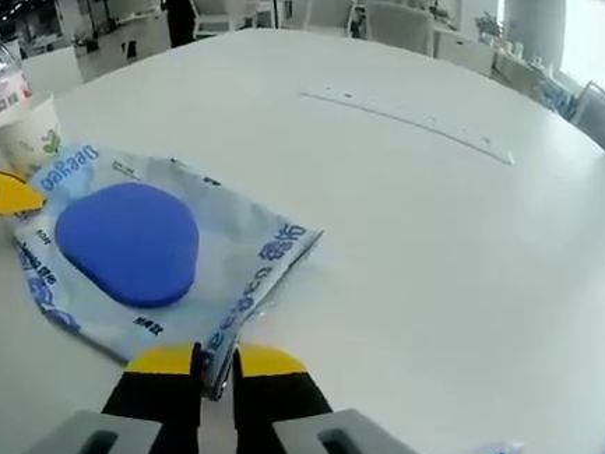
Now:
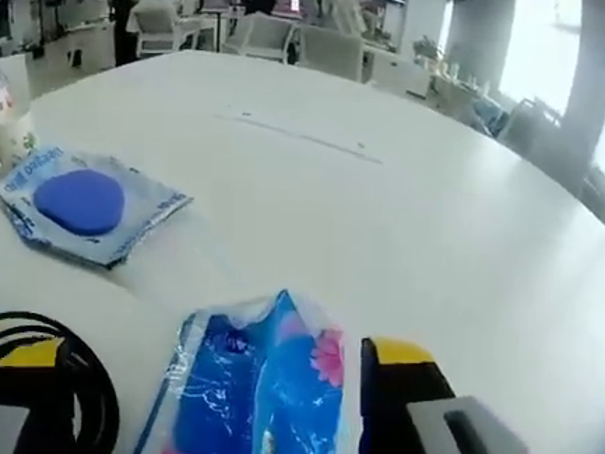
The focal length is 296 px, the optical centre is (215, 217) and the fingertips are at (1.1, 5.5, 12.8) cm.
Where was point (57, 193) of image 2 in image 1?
[92, 224]
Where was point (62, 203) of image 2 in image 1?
[98, 244]
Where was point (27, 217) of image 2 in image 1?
[44, 266]
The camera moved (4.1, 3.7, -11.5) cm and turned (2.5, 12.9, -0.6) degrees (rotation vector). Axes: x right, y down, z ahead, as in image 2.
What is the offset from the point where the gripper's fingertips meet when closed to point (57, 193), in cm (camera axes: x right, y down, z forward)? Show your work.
Match in image 1: (92, 224)
Lens distortion: too large to triangulate
Depth by eye ≈ 27.5 cm
Right of the camera ≈ -16.4 cm
Down from the camera ≈ -2.5 cm
From the fingertips = (right, down, depth) − fingertips = (-16.4, -2.5, 27.5) − (1.1, 5.5, 12.8) = (-17.5, -8.0, 14.7) cm
Would the fingertips close on that exact spot? no
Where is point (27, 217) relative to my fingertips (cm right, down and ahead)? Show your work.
Match in image 1: (44, 266)
Lens distortion: too large to triangulate
Depth by eye ≈ 25.1 cm
Right of the camera ≈ -18.8 cm
Down from the camera ≈ 0.0 cm
From the fingertips = (right, down, depth) − fingertips = (-18.8, 0.0, 25.1) − (1.1, 5.5, 12.8) = (-19.9, -5.5, 12.3) cm
Would the fingertips close on that exact spot? no
